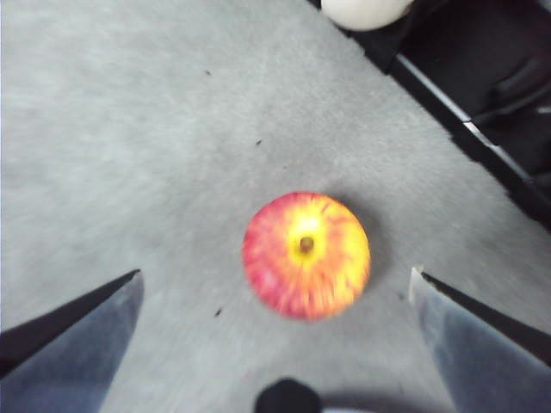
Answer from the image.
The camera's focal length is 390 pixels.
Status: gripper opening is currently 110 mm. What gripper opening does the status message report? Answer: The status message reports a gripper opening of 110 mm.
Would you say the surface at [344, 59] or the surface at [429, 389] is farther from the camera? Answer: The surface at [344, 59]
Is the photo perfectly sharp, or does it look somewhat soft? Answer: The photo looks somewhat soft and slightly blurry.
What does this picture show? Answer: A red and yellow apple sits on a grey surface between two gripper fingers, with a black object and part of a pale rounded object near the top.
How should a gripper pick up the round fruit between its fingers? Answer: Grip gently around its sides.
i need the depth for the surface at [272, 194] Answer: 0.275 m
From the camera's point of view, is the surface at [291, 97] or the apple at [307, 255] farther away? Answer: The surface at [291, 97]
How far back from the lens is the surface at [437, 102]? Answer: 0.262 m
